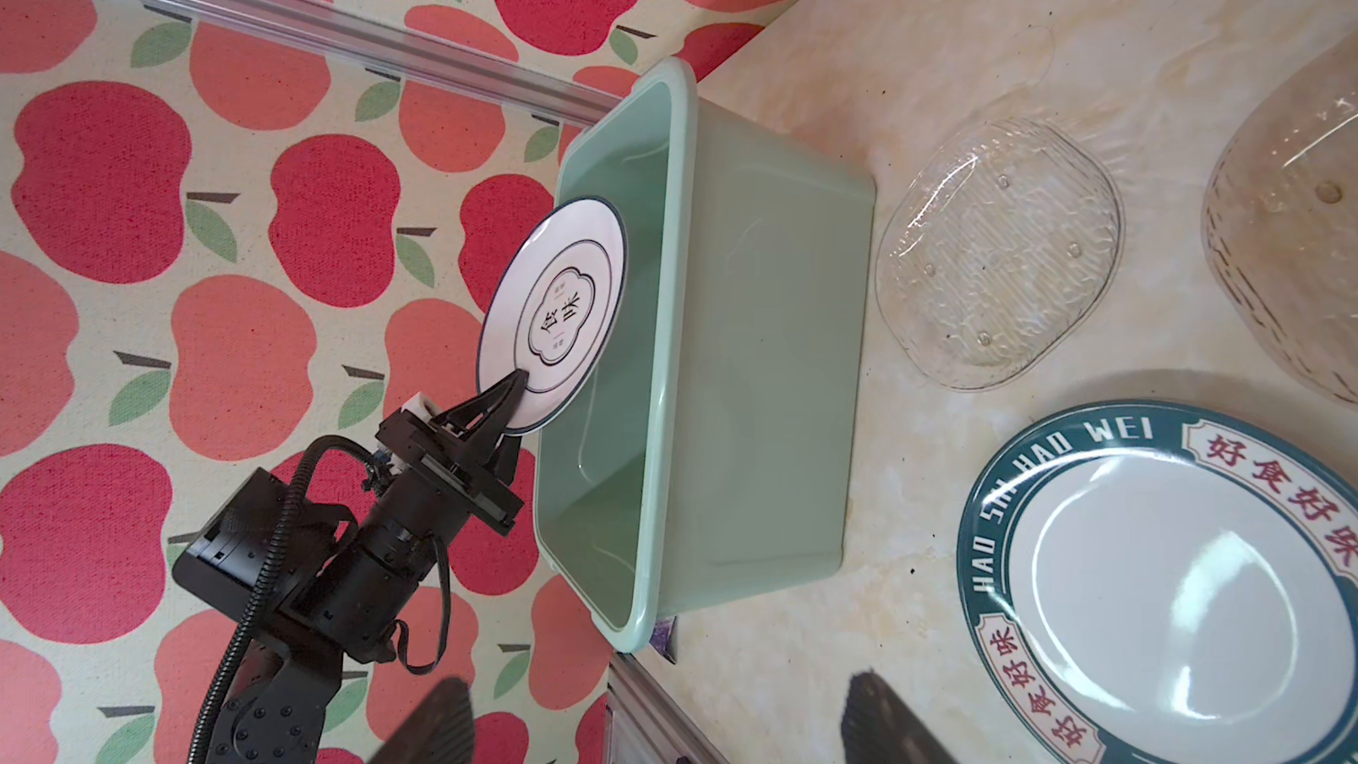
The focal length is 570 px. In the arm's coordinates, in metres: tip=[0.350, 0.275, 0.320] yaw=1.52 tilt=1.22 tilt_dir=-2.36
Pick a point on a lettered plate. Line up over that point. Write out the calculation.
Lettered plate: at (1207, 619)
Where the gripper would land: (1315, 590)
Gap right in the image ≈ -0.037 m
Gap up in the image ≈ -0.015 m
Image right, in the arm's axes = (cos(yaw), sin(yaw)) = (cos(1.52), sin(1.52)) = (0.051, 0.999)
Image up, in the arm's axes = (-sin(yaw), cos(yaw)) = (-0.999, 0.051)
Move = gap right × image right + gap up × image up = -0.037 × (0.051, 0.999) + (-0.015) × (-0.999, 0.051) = (0.013, -0.038) m
Goal = tip + move = (0.350, 0.275) + (0.013, -0.038) = (0.363, 0.237) m
Length of the move = √(0.013² + (-0.038)²) = 0.040 m
Already lined up (within 0.02 m)? 0.040 ≥ 0.02, so no
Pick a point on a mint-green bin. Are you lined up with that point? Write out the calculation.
Mint-green bin: at (694, 453)
Where the gripper would land: (1315, 590)
Gap right in the image ≈ -0.218 m
Gap up in the image ≈ 0.066 m
Image right, in the arm's axes = (cos(yaw), sin(yaw)) = (cos(1.52), sin(1.52)) = (0.051, 0.999)
Image up, in the arm's axes = (-sin(yaw), cos(yaw)) = (-0.999, 0.051)
Move = gap right × image right + gap up × image up = -0.218 × (0.051, 0.999) + 0.066 × (-0.999, 0.051) = (-0.077, -0.214) m
Goal = tip + move = (0.350, 0.275) + (-0.077, -0.214) = (0.273, 0.061) m
Length of the move = √((-0.077)² + (-0.214)²) = 0.227 m
Lined up (within 0.02 m)? 0.227 ≥ 0.02, so no
